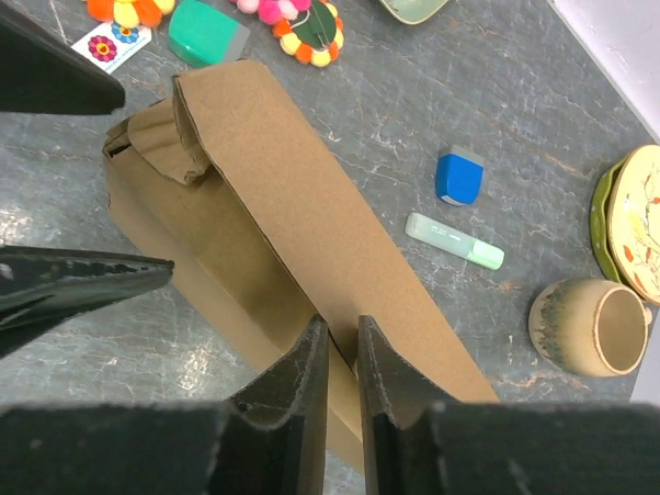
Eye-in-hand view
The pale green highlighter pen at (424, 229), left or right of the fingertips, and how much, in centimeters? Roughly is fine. right: 7 cm
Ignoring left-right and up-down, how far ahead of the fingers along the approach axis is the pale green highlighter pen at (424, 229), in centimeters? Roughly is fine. 21 cm
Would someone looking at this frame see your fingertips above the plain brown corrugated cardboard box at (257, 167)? no
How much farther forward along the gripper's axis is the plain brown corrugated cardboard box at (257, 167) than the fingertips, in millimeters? 26 mm
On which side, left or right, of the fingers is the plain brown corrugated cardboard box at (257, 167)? left
